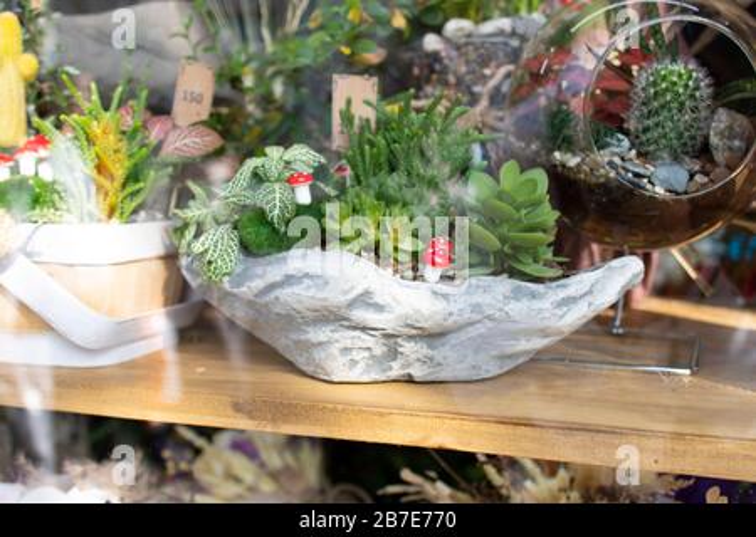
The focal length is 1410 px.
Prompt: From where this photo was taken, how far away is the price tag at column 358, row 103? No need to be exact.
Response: 102 cm.

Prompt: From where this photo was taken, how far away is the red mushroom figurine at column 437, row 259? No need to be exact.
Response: 90 cm.

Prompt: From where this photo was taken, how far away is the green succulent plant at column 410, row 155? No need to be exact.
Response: 93 cm.

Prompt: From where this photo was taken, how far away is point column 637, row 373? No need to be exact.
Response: 95 cm.

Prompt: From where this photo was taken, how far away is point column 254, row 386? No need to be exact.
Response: 92 cm.

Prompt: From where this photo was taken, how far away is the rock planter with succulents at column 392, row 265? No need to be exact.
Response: 91 cm.

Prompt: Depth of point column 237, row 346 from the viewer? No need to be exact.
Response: 102 cm.

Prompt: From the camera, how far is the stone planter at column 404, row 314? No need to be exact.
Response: 89 cm.

